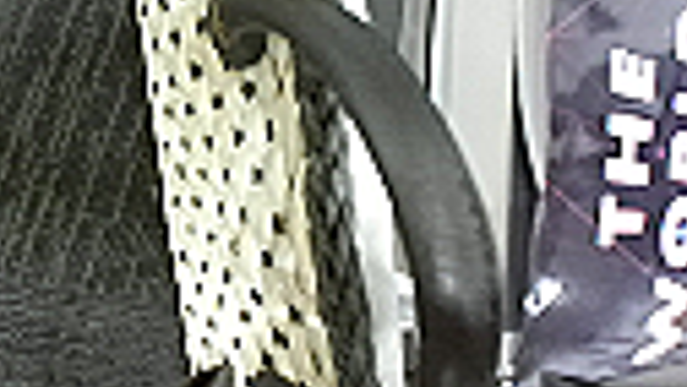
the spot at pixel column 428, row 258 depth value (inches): 3.1
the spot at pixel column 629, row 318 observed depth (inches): 6.5
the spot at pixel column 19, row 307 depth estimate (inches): 8.8
